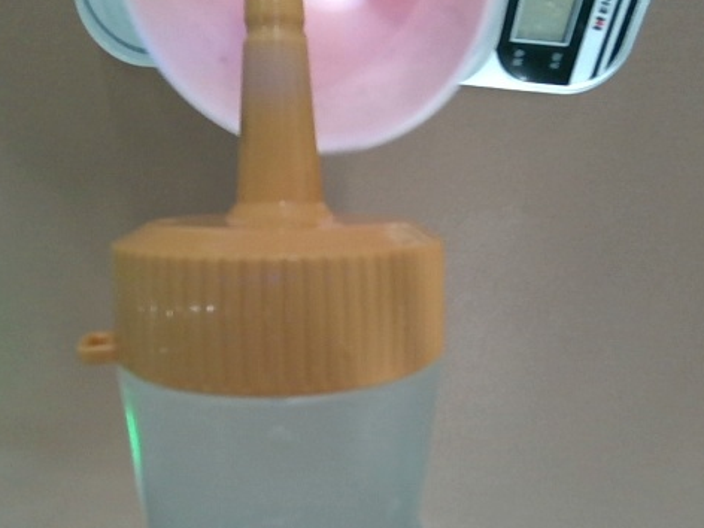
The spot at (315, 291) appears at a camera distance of 7.4 cm.
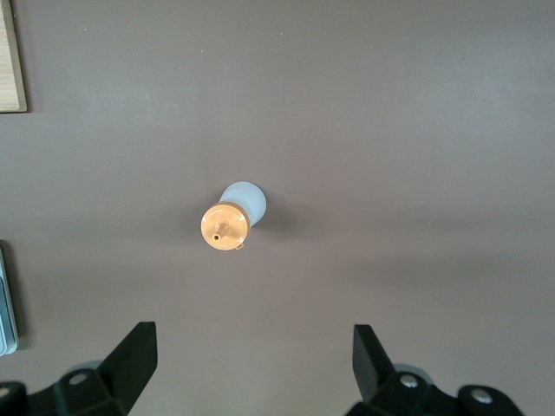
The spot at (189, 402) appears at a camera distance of 60.4 cm.
